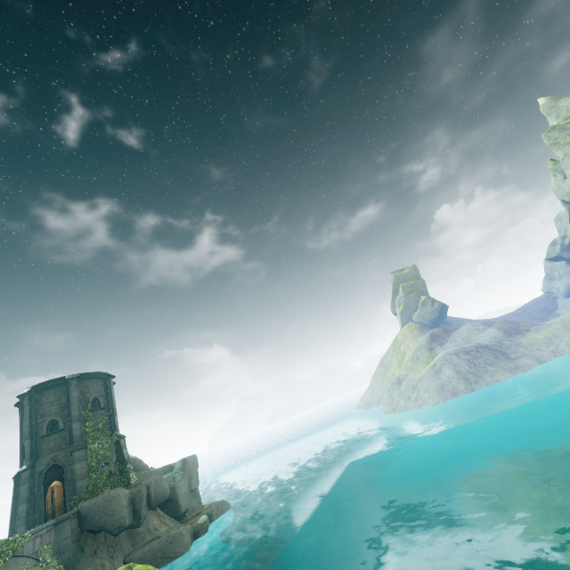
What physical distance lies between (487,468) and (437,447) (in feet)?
15.0

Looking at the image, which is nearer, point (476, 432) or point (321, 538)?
point (476, 432)

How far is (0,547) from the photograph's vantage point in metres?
13.2

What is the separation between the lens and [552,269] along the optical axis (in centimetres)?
5225

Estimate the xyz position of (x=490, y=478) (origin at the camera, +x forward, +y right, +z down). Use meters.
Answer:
(22.84, 16.45, 15.53)

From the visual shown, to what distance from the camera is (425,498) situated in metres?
23.8

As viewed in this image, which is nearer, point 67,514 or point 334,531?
point 67,514

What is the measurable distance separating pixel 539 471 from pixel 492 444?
4109 mm

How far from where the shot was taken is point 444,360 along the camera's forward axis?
3597 cm

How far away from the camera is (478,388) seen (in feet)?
102

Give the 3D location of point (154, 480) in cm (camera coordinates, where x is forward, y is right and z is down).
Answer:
(2358, -1079, 1617)

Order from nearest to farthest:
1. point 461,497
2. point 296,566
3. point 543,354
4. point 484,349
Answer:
point 461,497 < point 296,566 < point 543,354 < point 484,349

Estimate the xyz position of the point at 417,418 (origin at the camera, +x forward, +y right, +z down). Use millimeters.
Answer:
(33656, 15619, 15724)

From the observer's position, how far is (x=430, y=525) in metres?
22.2

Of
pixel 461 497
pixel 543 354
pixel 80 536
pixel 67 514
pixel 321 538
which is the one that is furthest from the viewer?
pixel 543 354

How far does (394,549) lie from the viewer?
77.1 ft

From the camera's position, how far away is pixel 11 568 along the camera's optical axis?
13.4 meters

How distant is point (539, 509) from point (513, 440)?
5.43 m

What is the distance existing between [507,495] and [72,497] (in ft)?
104

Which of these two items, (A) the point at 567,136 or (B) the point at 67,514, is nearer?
(B) the point at 67,514

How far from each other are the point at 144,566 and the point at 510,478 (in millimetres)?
25327

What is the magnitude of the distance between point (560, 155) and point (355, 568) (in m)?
56.7

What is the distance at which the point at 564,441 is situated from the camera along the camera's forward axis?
69.9 feet
